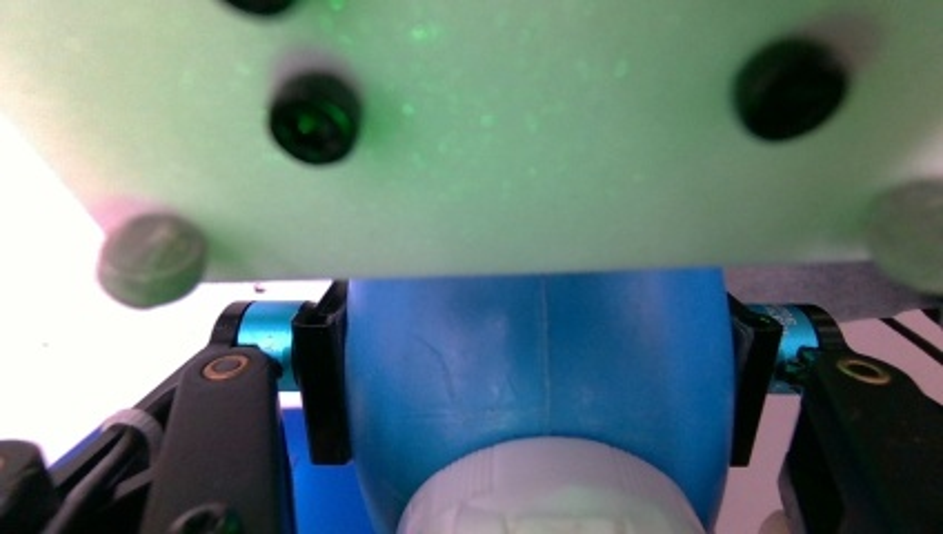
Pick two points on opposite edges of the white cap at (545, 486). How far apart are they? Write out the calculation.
Real size ≈ 3.3 cm
Edges: (423, 486), (677, 486)
Apparent size = 677 - 423 = 254 px
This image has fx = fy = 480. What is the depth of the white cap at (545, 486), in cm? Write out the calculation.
Distance from the camera = focal length · real size / apparent size = 480 · 3.3 / 254 = 6.2 cm
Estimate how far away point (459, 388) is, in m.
0.066
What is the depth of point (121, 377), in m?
0.316
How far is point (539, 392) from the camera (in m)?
0.065
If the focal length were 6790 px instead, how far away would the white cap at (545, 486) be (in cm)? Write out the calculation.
Distance from the camera = focal length · real size / apparent size = 6790 · 3.3 / 254 = 88.2 cm
